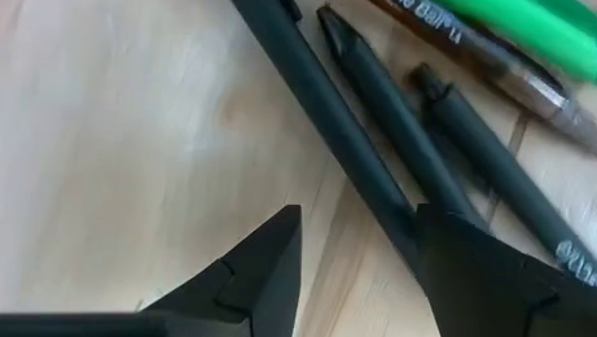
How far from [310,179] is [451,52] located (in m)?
0.050

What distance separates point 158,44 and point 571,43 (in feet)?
0.347

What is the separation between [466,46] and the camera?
10.5 centimetres

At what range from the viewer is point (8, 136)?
106mm

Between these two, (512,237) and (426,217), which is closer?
(426,217)

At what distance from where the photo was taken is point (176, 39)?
4.17 inches

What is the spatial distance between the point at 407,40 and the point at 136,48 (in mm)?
69

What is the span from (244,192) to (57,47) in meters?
0.057

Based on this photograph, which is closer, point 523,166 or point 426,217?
point 426,217

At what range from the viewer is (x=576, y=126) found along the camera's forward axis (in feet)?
0.375

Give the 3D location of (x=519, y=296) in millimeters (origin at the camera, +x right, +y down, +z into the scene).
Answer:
(33, 19, 61)

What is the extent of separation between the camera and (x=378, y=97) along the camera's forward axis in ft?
0.349

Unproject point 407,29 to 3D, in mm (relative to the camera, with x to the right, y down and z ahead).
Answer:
(29, -37, 110)

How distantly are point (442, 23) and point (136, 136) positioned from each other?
8.2cm

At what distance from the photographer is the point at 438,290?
0.294 ft

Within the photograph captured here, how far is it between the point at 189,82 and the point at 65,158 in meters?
0.036

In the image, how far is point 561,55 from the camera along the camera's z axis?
10.5 centimetres

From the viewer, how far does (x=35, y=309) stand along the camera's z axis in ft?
0.371

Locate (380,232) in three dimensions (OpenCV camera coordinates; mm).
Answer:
(23, 18, 118)

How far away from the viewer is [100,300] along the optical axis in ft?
0.375
